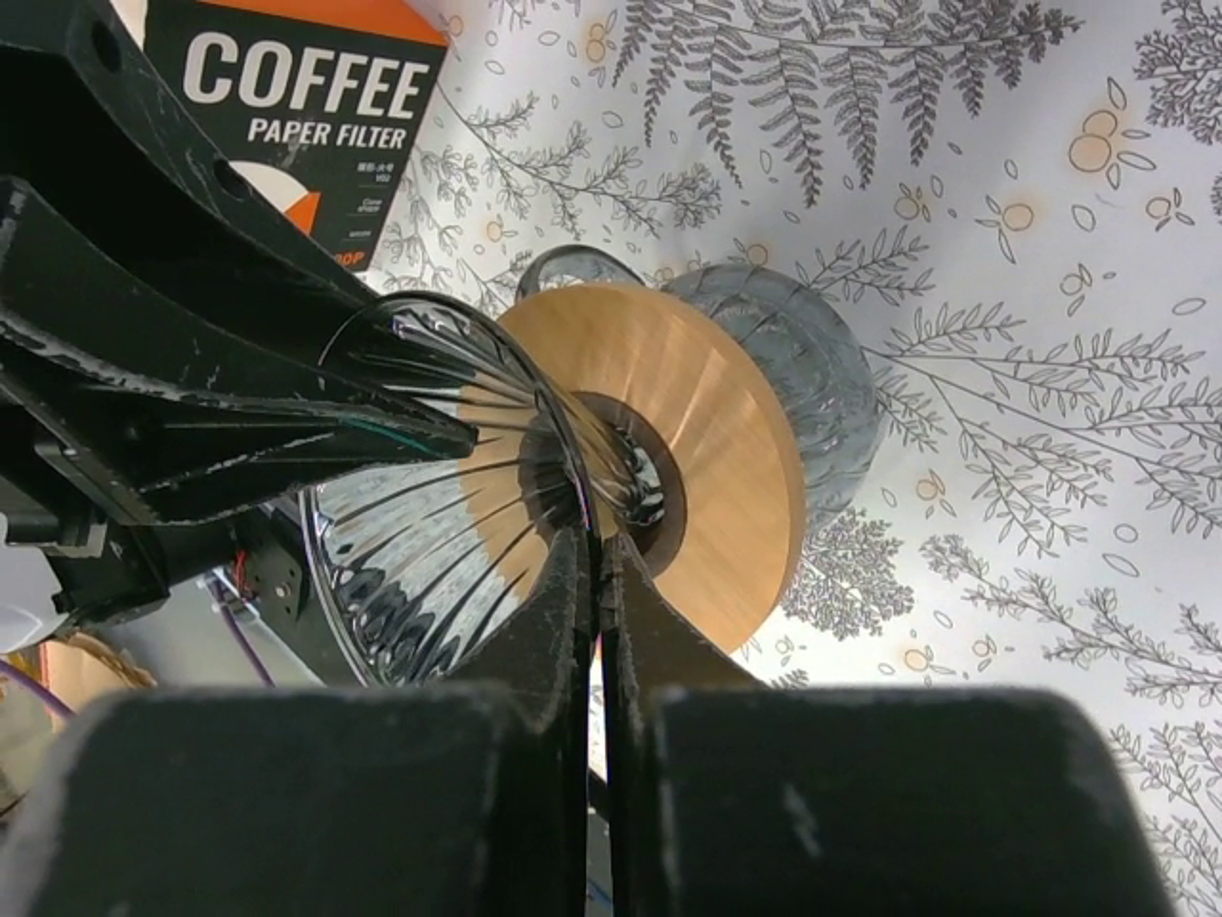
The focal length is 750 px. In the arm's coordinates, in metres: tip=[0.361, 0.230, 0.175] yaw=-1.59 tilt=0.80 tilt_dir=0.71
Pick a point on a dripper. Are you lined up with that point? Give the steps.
Dripper: pixel (449, 518)
Going straight down, the gripper lands at: (720, 471)
Gap right in the picture ≈ -0.076 m
Gap up in the picture ≈ -0.022 m
Picture right, in the arm's axes = (cos(yaw), sin(yaw)) = (cos(-1.59), sin(-1.59)) = (-0.019, -1.000)
Picture up, in the arm's axes = (-sin(yaw), cos(yaw)) = (1.000, -0.019)
Move = gap right × picture right + gap up × picture up = -0.076 × (-0.019, -1.000) + (-0.022) × (1.000, -0.019) = (-0.021, 0.076) m
Target = tip + move = (0.361, 0.230) + (-0.021, 0.076) = (0.340, 0.306) m
Distance to move = √((-0.021)² + 0.076²) = 0.079 m
Lined up (within 0.02 m)? 0.079 ≥ 0.02, so no
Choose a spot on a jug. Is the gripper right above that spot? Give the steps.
Jug: pixel (802, 371)
Going straight down, the gripper lands at: (720, 471)
Gap right in the picture ≈ -0.016 m, after correcting for the viewing angle (in raw pixels, the point is right of the landing spot)
Gap up in the picture ≈ 0.006 m
Picture right, in the arm's axes = (cos(yaw), sin(yaw)) = (cos(-1.59), sin(-1.59)) = (-0.019, -1.000)
Picture up, in the arm's axes = (-sin(yaw), cos(yaw)) = (1.000, -0.019)
Move = gap right × picture right + gap up × picture up = -0.016 × (-0.019, -1.000) + 0.006 × (1.000, -0.019) = (0.006, 0.016) m
Target = tip + move = (0.361, 0.230) + (0.006, 0.016) = (0.367, 0.246) m
Distance to move = √(0.006² + 0.016²) = 0.017 m
Lined up (within 0.02 m)? 0.017 < 0.02, so yes
